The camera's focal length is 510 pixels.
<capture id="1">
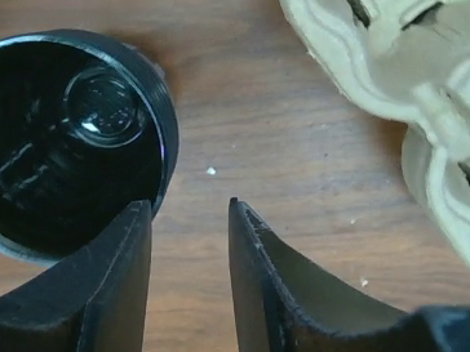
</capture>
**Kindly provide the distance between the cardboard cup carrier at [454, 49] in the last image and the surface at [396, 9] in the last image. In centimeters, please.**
From the cardboard cup carrier at [454, 49] in the last image to the surface at [396, 9] in the last image it is 3.8 cm.

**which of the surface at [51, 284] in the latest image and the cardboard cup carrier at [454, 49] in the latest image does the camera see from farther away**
Comparing the cardboard cup carrier at [454, 49] in the latest image and the surface at [51, 284] in the latest image, the more distant object is the cardboard cup carrier at [454, 49] in the latest image.

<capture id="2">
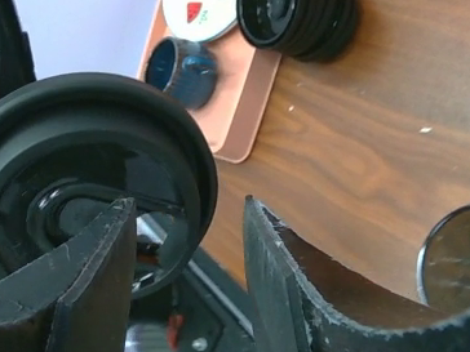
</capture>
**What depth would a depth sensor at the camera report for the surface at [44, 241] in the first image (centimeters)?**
The z-distance from the camera to the surface at [44, 241] in the first image is 20.1 cm.

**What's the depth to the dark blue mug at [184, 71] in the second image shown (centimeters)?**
The dark blue mug at [184, 71] in the second image shown lies at roughly 57.0 cm from the camera.

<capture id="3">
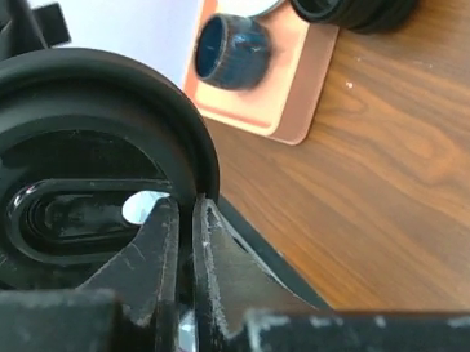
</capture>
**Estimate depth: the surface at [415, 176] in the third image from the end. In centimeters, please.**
The surface at [415, 176] in the third image from the end lies at roughly 25.0 cm from the camera.

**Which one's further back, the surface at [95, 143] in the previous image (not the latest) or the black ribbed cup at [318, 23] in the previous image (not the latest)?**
Of the surface at [95, 143] in the previous image (not the latest) and the black ribbed cup at [318, 23] in the previous image (not the latest), the more remote from the camera is the black ribbed cup at [318, 23] in the previous image (not the latest).

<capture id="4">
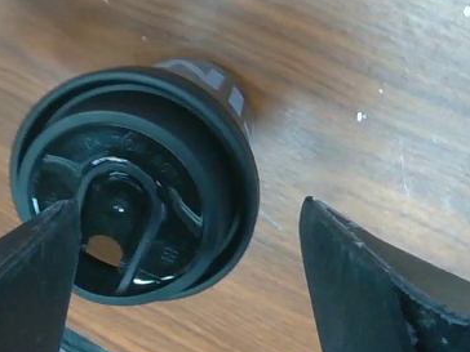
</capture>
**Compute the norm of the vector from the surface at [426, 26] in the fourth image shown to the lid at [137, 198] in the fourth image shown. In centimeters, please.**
In the real scene, the surface at [426, 26] in the fourth image shown and the lid at [137, 198] in the fourth image shown are separated by 15.1 cm, point to point.

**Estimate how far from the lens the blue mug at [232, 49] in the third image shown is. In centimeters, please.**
The distance between the camera and the blue mug at [232, 49] in the third image shown comes out to 54.1 cm.

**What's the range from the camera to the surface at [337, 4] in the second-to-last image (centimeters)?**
From the lens, the surface at [337, 4] in the second-to-last image is about 41.4 cm away.

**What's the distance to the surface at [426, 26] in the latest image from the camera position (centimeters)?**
The distance between the lens and the surface at [426, 26] in the latest image is 22.7 cm.

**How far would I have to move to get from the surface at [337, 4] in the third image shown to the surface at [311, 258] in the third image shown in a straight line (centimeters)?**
distance from the surface at [337, 4] in the third image shown to the surface at [311, 258] in the third image shown is roughly 24.9 cm

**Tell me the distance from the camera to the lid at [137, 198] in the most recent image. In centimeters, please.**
Seen from the camera, the lid at [137, 198] in the most recent image lies at a depth of 16.3 cm.

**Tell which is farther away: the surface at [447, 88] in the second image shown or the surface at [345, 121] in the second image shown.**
Between the surface at [447, 88] in the second image shown and the surface at [345, 121] in the second image shown, the object deeper in the scene is the surface at [345, 121] in the second image shown.

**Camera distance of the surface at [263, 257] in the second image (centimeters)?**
The camera is separated from the surface at [263, 257] in the second image by 10.9 cm.

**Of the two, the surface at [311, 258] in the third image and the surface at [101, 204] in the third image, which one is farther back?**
As for the surface at [311, 258] in the third image and the surface at [101, 204] in the third image, the farther away is the surface at [311, 258] in the third image.

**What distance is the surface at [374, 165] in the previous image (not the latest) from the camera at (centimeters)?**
From where the picture was taken, the surface at [374, 165] in the previous image (not the latest) is about 47.2 cm away.

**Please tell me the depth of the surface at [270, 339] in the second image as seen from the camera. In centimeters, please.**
In camera coordinates, the surface at [270, 339] in the second image has a depth of 10.1 cm.

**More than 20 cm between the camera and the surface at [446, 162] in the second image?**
yes

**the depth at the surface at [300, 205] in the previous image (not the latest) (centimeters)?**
The distance between the camera and the surface at [300, 205] in the previous image (not the latest) comes out to 54.6 cm.

